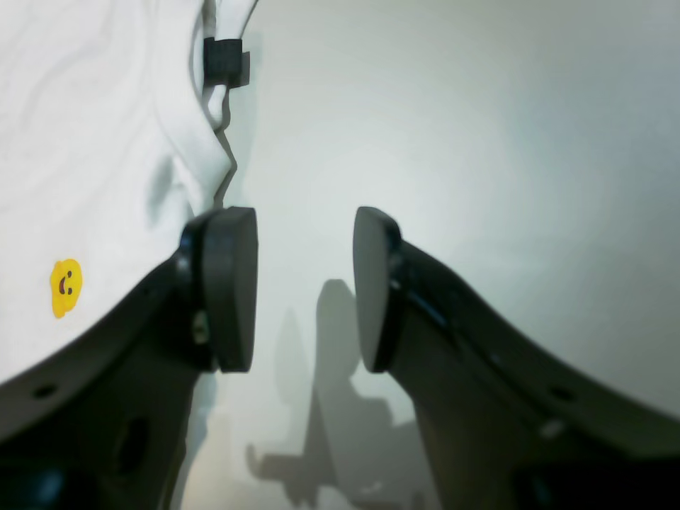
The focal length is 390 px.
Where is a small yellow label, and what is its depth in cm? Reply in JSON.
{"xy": [67, 271], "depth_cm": 22.7}
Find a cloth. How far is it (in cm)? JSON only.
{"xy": [52, 160], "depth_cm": 23.7}
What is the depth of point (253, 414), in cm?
19.3
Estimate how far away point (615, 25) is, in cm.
16.6
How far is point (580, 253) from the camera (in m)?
0.163
